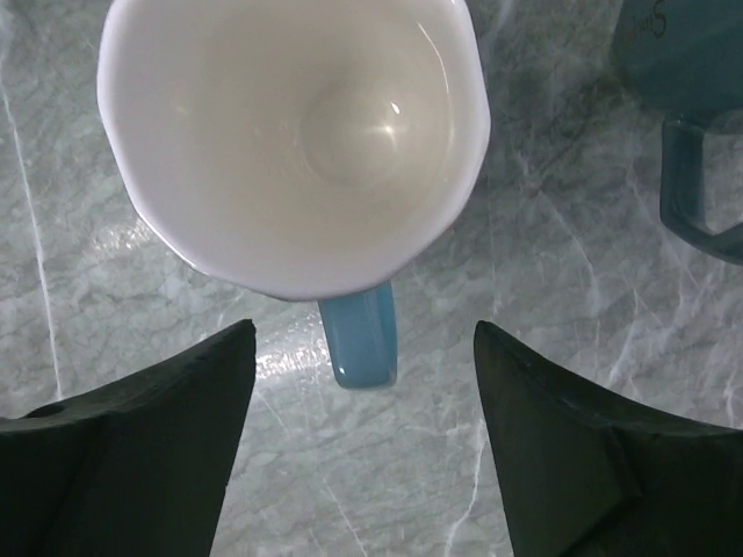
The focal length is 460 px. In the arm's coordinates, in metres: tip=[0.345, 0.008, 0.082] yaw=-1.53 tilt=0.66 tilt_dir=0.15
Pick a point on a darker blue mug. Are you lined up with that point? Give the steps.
Darker blue mug: at (685, 70)
Going straight down, the gripper lands at: (363, 332)
Error right in the picture ≈ 0.095 m
Error up in the picture ≈ 0.081 m
Picture right, in the arm's axes = (cos(yaw), sin(yaw)) = (cos(-1.53), sin(-1.53)) = (0.041, -0.999)
Picture up, in the arm's axes = (-sin(yaw), cos(yaw)) = (0.999, 0.041)
Move = error right × picture right + error up × picture up = 0.095 × (0.041, -0.999) + 0.081 × (0.999, 0.041) = (0.085, -0.092) m
Target = tip + move = (0.345, 0.008) + (0.085, -0.092) = (0.430, -0.084) m
Distance to move = √(0.085² + (-0.092)²) = 0.125 m
Lined up (within 0.02 m)? 0.125 ≥ 0.02, so no
